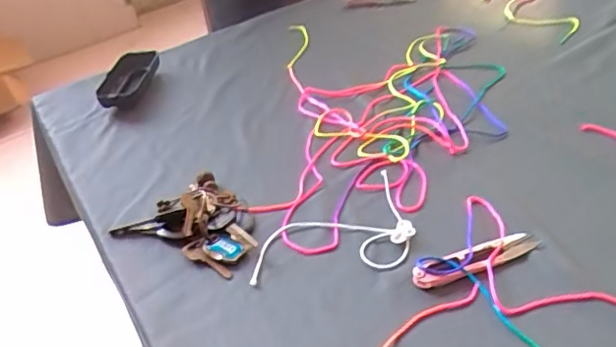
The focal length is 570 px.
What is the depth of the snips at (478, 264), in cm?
43.1
